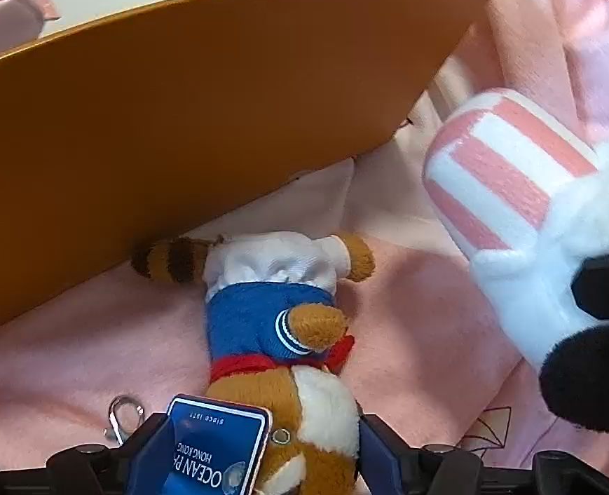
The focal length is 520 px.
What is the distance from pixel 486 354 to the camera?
0.712 ft

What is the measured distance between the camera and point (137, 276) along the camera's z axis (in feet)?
0.627

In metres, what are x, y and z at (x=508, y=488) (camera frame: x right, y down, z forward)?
(0.040, 0.045, 0.087)

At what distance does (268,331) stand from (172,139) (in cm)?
6.3

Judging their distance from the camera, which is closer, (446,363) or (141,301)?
(141,301)

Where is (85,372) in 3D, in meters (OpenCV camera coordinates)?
(-0.078, 0.044, 0.172)

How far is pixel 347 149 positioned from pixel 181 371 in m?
0.124

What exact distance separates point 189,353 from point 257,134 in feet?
0.267

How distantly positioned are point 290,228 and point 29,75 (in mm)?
145

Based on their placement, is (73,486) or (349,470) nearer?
(73,486)

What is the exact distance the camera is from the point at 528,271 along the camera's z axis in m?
0.138

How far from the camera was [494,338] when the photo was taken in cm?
22.1

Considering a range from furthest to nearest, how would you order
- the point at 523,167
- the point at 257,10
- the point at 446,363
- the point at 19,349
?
the point at 446,363 → the point at 19,349 → the point at 523,167 → the point at 257,10

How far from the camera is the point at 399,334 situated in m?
0.211

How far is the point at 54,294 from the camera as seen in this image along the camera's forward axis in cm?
17.4

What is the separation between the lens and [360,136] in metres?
0.232

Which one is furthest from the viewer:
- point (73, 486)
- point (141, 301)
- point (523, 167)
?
point (141, 301)

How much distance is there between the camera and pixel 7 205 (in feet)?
0.388

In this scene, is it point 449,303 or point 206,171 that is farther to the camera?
point 449,303

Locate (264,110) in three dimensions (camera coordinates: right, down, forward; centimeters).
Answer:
(-1.2, -4.4, 16.2)

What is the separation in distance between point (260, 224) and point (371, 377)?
0.078 meters

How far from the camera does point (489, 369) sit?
21.5 cm
